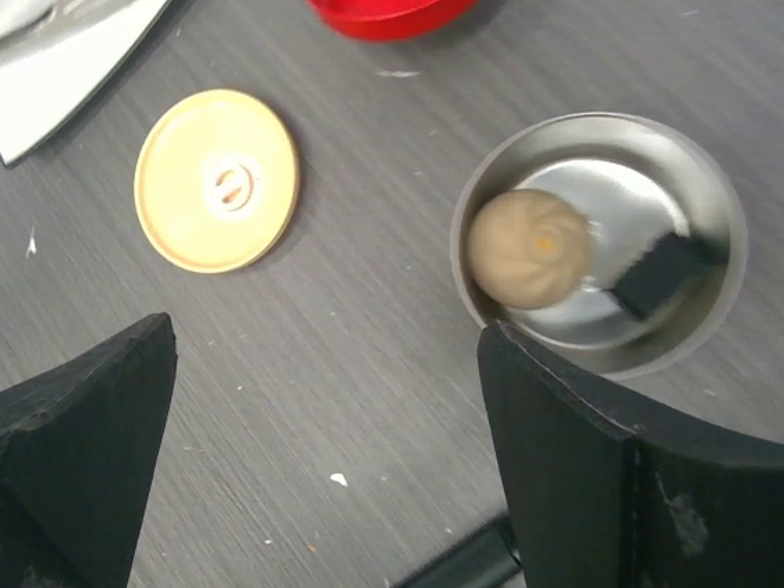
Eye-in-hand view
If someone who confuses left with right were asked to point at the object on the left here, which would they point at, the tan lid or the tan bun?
The tan bun.

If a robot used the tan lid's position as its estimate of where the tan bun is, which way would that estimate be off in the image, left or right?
Left.

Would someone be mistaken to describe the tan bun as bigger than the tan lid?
Yes.

